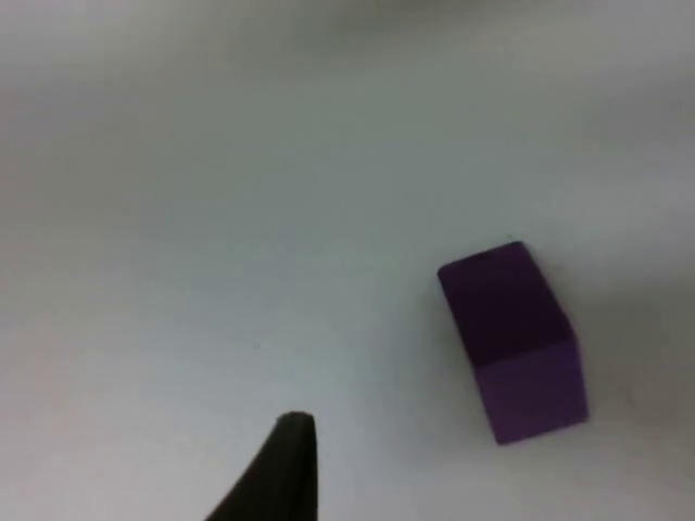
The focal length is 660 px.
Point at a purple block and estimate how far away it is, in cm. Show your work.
Location: (515, 330)
Edge pixels: (487, 251), (550, 430)
Apparent size = √((550 - 487)² + (430 - 251)²) = 190 px
Real size ≈ 5.8 cm
Depth = focal length × real size / apparent size = 660 × 5.8 / 190 = 20.1 cm
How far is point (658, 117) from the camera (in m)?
0.213
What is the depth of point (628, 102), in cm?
21.4
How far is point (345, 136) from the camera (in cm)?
22.2
